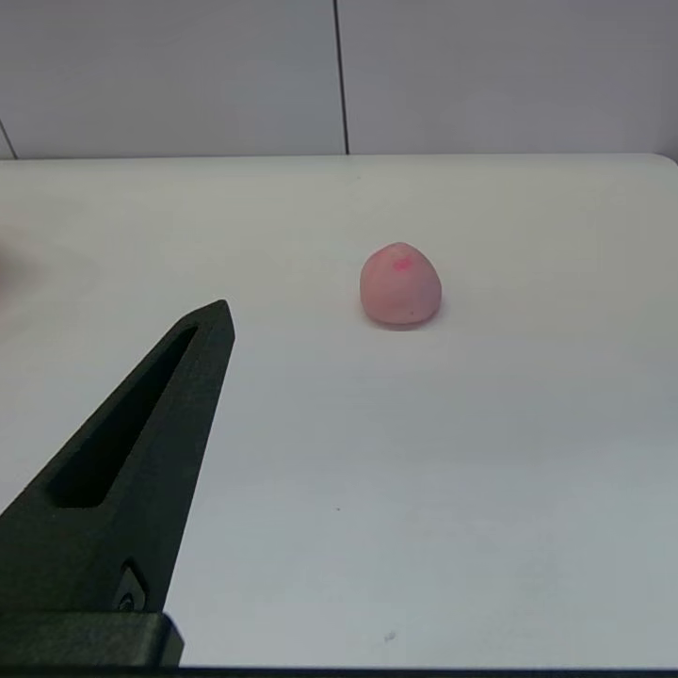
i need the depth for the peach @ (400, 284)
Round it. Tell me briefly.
The peach @ (400, 284) sits 40 centimetres from the camera.
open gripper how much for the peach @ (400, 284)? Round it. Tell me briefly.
For the peach @ (400, 284), the width is 6 centimetres.
